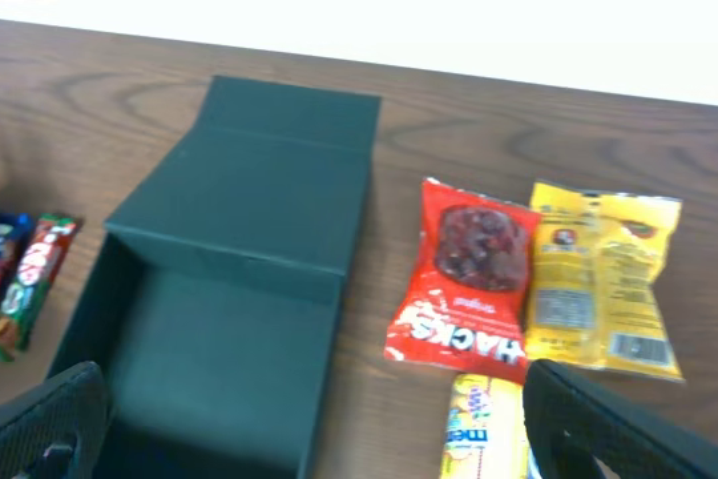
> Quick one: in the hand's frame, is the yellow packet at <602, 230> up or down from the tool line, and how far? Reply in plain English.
The TCP, moving up or down in the tool frame to center on the yellow packet at <602, 230>, needs to go 7.8 cm down.
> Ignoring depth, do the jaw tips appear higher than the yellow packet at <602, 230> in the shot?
No.
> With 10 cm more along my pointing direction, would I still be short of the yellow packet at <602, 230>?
yes
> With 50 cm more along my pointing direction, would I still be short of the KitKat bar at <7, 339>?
no
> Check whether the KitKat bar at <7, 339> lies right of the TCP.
no
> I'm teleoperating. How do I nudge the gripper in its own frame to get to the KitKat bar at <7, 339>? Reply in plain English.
In the gripper's own frame, the offset from the fingertips to the KitKat bar at <7, 339> is 26.6 cm left, 16.7 cm down and 23.1 cm forward.
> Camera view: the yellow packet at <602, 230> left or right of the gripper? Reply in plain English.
In the photo, the yellow packet at <602, 230> is found to the right of the gripper.
